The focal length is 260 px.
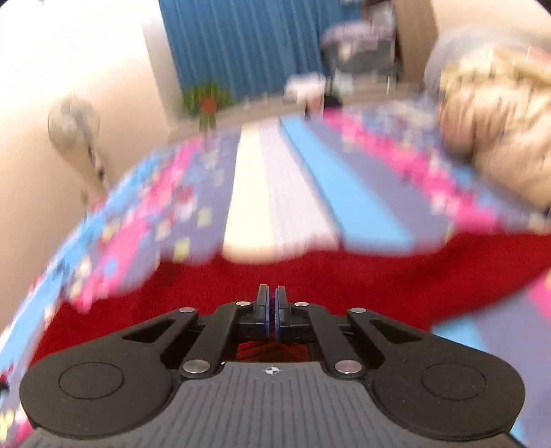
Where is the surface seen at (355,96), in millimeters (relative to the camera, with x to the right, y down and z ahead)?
(607, -981, 1637)

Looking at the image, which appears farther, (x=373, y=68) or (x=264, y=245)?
(x=373, y=68)

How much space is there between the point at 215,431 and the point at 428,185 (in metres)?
0.61

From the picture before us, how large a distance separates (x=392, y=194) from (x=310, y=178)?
20.8 centimetres

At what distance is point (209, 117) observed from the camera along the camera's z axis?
5.531 ft

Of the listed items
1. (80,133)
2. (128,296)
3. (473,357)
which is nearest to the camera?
(473,357)

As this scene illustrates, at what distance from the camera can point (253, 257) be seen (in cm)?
38.6

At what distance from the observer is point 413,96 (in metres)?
1.56

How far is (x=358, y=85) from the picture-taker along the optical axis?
1.65 meters

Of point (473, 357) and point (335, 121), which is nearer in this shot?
point (473, 357)

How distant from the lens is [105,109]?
148.4cm

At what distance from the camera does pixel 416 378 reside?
0.05 m

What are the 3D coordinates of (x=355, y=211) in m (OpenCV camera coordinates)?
(0.156, -0.036, 0.465)

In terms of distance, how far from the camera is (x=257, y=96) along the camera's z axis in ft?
7.13

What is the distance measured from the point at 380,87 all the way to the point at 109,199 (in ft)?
6.30

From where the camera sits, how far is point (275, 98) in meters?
1.94

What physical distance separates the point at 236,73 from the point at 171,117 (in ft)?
2.55

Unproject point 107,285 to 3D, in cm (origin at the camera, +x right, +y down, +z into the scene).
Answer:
(-32.0, 10.6, 42.2)

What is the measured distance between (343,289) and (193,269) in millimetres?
227

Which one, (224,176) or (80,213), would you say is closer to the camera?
(224,176)

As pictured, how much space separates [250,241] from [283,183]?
229mm

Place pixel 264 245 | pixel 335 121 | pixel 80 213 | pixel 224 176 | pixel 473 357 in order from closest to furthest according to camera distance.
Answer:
1. pixel 473 357
2. pixel 264 245
3. pixel 224 176
4. pixel 335 121
5. pixel 80 213

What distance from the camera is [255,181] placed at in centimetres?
67.3
